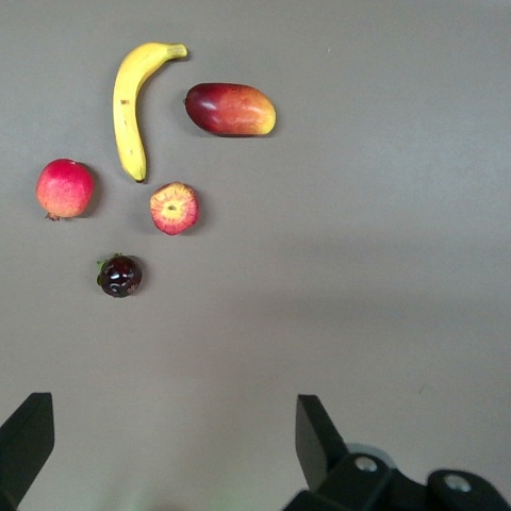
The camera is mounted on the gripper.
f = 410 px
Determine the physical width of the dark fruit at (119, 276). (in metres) 0.058 metres
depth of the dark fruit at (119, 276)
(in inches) 22.8 inches
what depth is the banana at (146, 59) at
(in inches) 21.4 inches
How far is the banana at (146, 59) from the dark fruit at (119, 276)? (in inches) 11.6 inches
